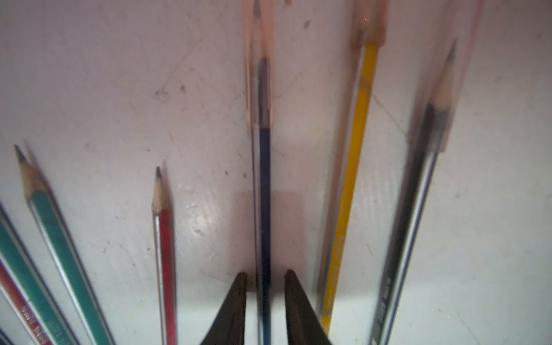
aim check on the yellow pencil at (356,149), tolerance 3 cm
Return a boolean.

false

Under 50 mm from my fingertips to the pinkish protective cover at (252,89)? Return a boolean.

false

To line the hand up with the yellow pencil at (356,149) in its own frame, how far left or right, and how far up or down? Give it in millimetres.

34 mm right / 62 mm up.

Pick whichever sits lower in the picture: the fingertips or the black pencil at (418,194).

The fingertips.

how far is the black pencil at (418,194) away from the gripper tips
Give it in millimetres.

About 77 mm.

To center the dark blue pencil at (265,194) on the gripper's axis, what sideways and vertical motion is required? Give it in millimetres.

1 mm left / 44 mm up.

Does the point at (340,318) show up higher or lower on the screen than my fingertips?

Lower.

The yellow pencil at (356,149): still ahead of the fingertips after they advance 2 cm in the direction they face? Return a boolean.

false

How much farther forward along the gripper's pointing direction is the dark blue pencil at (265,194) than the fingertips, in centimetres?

0.6 cm forward.

